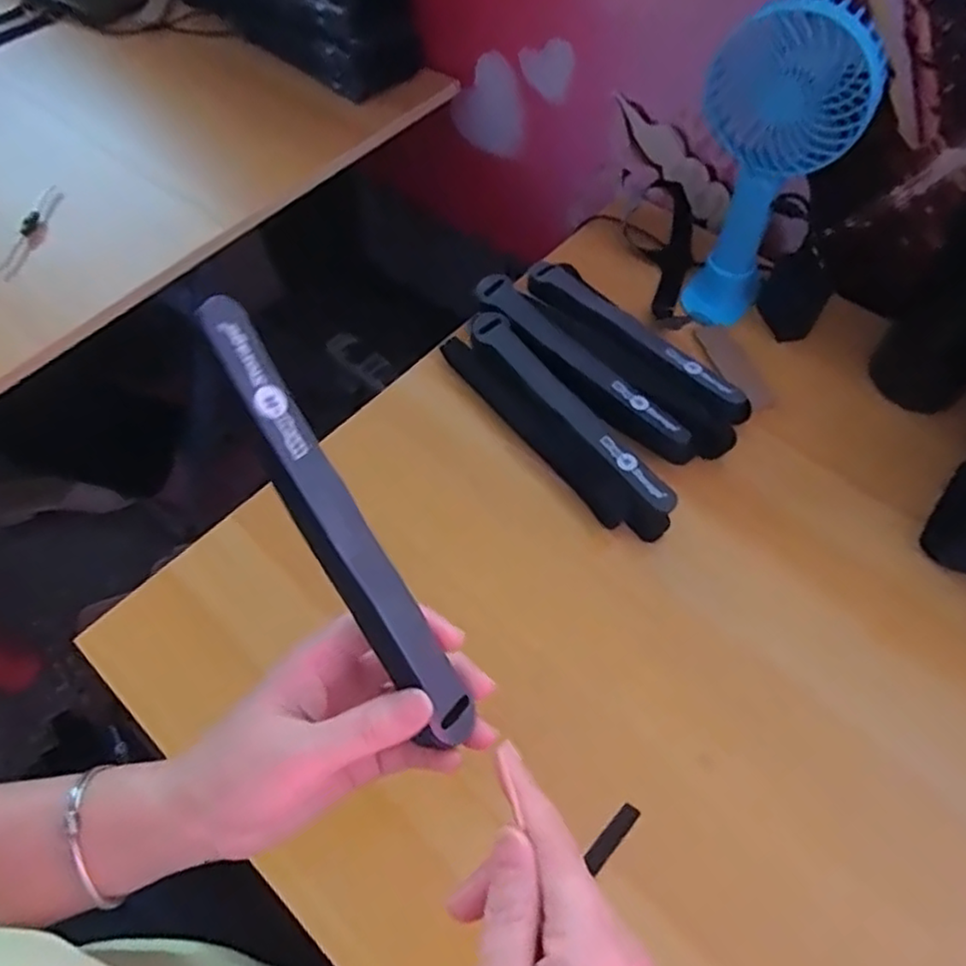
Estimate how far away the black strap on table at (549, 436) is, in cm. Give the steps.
Edge pixels: (469, 329), (664, 533)
Actual size ≈ 20.1 cm
Size in pixels = √((664 - 469)² + (533 - 329)²) = 282 px
Focal length ≈ 680 px
Distance from the camera = focal length × actual size / size in pixels = 680 × 20.1 / 282 = 48.5 cm
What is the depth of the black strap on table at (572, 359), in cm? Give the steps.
Edge pixels: (478, 282), (687, 460)
Actual size ≈ 20.2 cm
Size in pixels = √((687 - 478)² + (460 - 282)²) = 275 px
Distance from the camera = focal length × actual size / size in pixels = 680 × 20.2 / 275 = 49.9 cm
